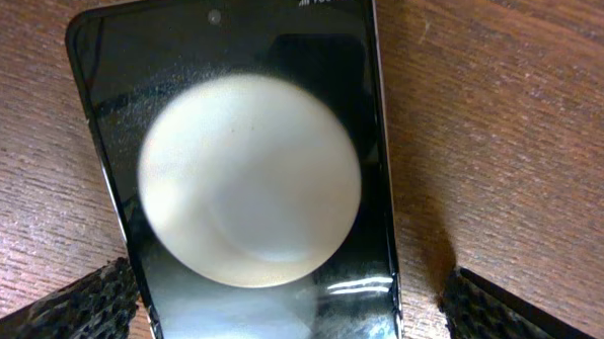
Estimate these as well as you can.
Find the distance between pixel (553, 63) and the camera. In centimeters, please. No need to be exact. That's 9 centimeters.
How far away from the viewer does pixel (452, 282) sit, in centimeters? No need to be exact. Around 10 centimeters.
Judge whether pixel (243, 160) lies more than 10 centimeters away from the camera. no
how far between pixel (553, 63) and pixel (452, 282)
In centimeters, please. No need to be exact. approx 7 centimeters
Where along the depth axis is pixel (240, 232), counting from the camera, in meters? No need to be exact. Depth: 0.09 meters.
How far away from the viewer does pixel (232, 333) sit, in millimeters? That's 96 millimeters.
